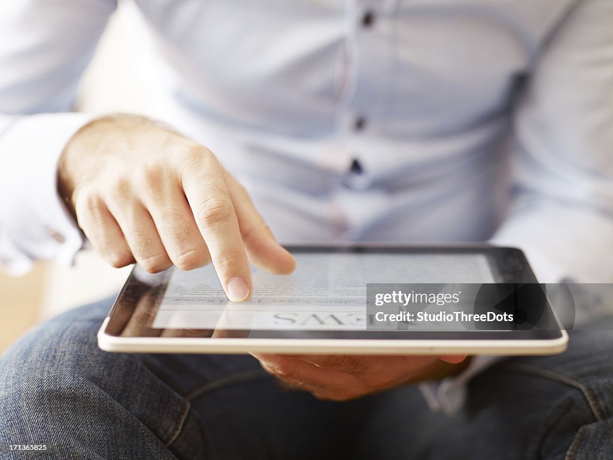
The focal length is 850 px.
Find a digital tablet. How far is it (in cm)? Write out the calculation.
Position in the image: (345, 307)
Edges: (109, 314), (546, 300)
Size in the image = √((546 - 109)² + (314 - 300)²) = 437 px
True size ≈ 23.8 cm
Distance = focal length × true size / size in the image = 850 × 23.8 / 437 = 46.3 cm
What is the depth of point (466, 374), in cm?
60.2
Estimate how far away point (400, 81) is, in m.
0.62
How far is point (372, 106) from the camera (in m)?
0.63
